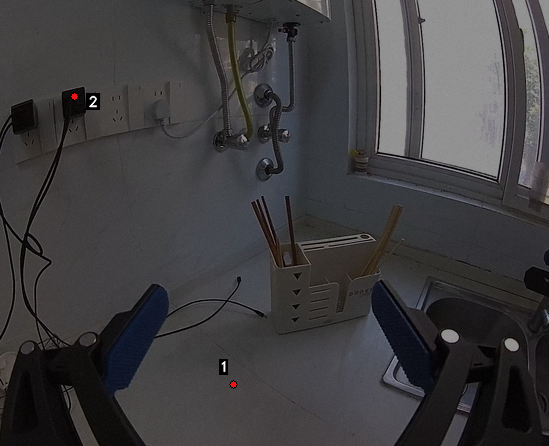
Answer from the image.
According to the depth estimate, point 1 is 14.5in from the camera.
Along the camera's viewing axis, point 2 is 9.4in out.
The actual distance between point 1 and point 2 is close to 20.6in.
